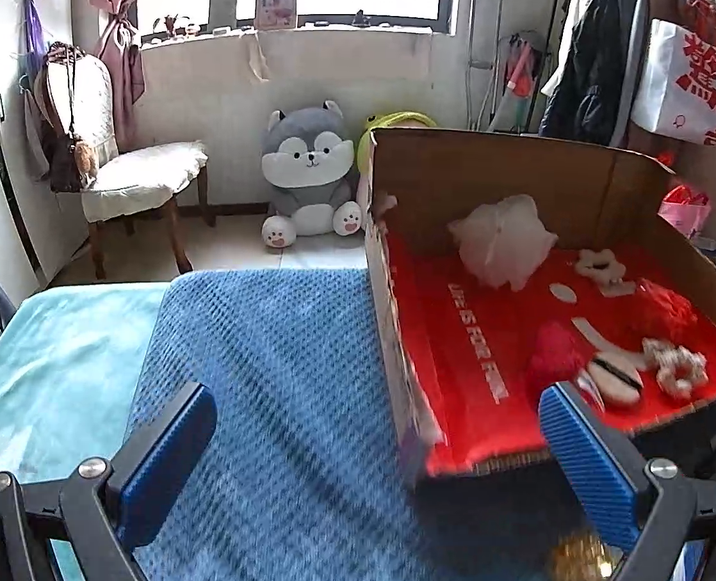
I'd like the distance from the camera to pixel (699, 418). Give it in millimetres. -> 236 mm
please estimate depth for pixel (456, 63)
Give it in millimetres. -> 1525 mm
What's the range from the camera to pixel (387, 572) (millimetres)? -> 179 mm
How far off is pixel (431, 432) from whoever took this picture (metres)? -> 0.188 m
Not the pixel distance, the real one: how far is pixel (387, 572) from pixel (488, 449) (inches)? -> 4.1 in
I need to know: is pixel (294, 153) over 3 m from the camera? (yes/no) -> no
